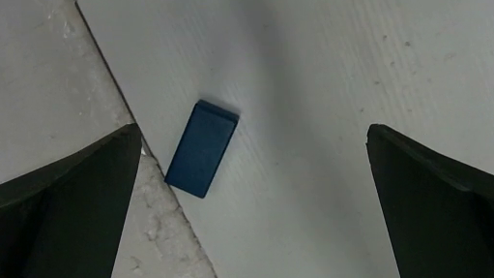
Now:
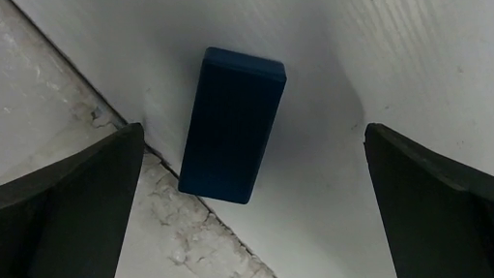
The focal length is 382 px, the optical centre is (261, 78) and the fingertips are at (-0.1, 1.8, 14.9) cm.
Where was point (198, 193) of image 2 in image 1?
[175, 185]
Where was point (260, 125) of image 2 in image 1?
[219, 145]
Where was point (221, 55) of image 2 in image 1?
[206, 103]
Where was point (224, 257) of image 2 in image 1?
[182, 241]
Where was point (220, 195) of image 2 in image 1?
[188, 189]
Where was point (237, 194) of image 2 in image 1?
[198, 189]
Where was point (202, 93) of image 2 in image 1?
[190, 123]
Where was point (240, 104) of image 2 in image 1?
[210, 131]
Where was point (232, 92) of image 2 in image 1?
[207, 123]
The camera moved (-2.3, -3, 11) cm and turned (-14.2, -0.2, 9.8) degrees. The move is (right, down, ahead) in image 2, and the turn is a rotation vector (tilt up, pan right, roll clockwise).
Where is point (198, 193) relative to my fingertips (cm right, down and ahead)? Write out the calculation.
Same point in image 1: (175, 185)
Lens distortion: small
Without the rotation = (175, 185) rotated by (14.2, 0.2, -9.8) degrees = (191, 100)
Disparity in y = 100 - 193 = -93 px
Pixels from centre = 100 - 78 = 22 px
Depth = (focal length × move down - pixels from centre × move ahead) / disparity = (382 × (-3) - 22 × 11) / (-93) = (-1146 - 242) / (-93) = -1388 / (-93) = 14.9 cm
Right of the camera = (x - centre x) × depth / focal length = (198 - 261) × 14.9 / 382 = -2.5 cm
Down from the camera = (y - centre y) × depth / focal length = (193 - 78) × 14.9 / 382 = 4.5 cm
Offset = (right, down, depth) - fingertips = (-2.5, 4.5, 14.9) - (-0.1, 1.8, 14.9) = (-2.4, 2.7, 0.0) cm
Between the fingers? maybe
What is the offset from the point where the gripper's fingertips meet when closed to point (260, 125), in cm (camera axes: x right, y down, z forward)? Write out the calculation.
Same point in image 1: (219, 145)
Lens distortion: small
Without the rotation = (219, 145) rotated by (14.2, 0.2, -9.8) degrees = (225, 56)
Disparity in y = 56 - 125 = -69 px
Pixels from centre = 56 - 78 = -22 px
Depth = (focal length × move down - pixels from centre × move ahead) / disparity = (382 × (-3) - (-22) × 11) / (-69) = (-1146 - (-242)) / (-69) = -904 / (-69) = 13.1 cm
Right of the camera = (x - centre x) × depth / focal length = (260 - 261) × 13.1 / 382 = 0.0 cm
Down from the camera = (y - centre y) × depth / focal length = (125 - 78) × 13.1 / 382 = 1.6 cm
Offset = (right, down, depth) - fingertips = (0.0, 1.6, 13.1) - (-0.1, 1.8, 14.9) = (0.1, -0.2, -1.8) cm
Between the fingers? maybe
